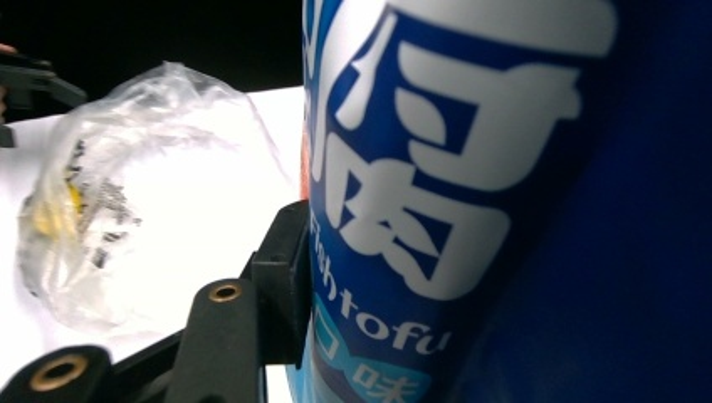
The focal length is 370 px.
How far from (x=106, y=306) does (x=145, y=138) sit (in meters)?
0.237

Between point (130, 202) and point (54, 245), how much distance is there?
4.39 inches

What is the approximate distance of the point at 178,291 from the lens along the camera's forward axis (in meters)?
0.288

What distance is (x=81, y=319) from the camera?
11.28 inches

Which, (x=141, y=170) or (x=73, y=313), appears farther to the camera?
(x=141, y=170)

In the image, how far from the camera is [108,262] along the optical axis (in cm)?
34.3

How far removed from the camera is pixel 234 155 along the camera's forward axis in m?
0.469

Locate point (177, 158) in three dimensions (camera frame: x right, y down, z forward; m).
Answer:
(-0.222, -0.055, 0.456)

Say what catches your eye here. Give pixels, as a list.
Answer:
- pouch (504, 202)

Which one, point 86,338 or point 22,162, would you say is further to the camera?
point 22,162

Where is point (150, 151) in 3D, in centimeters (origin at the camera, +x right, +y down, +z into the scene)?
(-25.1, -6.2, 44.6)

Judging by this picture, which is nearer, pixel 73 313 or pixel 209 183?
pixel 73 313

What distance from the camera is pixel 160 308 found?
0.280 meters

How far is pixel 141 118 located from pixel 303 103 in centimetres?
25.5

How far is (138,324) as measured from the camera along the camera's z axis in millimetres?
282

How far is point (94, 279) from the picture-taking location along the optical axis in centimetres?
27.2

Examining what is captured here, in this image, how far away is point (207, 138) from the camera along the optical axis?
471mm

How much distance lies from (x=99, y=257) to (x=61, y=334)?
7.3cm
